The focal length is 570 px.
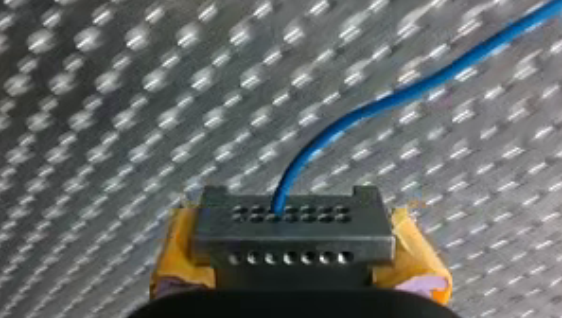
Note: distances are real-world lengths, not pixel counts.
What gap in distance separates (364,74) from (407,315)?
14.1 centimetres

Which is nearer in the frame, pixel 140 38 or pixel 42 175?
pixel 140 38

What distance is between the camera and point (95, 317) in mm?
363

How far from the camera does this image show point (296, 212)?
12.4 centimetres

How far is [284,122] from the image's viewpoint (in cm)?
23.2

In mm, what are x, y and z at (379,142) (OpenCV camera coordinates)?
(41, -7, 234)

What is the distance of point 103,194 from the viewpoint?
0.910 ft

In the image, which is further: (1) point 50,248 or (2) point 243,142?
(1) point 50,248

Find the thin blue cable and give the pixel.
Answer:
(447, 70)

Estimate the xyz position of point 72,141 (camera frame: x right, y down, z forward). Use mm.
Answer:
(-93, -8, 254)

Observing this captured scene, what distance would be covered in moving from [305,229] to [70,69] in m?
0.15

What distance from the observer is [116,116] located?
241mm

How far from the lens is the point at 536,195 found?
0.803 ft

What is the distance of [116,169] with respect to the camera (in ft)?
0.87

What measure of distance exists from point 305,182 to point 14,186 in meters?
0.14

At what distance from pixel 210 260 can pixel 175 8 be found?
11.4 cm

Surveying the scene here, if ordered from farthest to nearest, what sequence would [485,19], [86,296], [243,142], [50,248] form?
[86,296]
[50,248]
[243,142]
[485,19]

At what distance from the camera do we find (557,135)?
22.1 centimetres
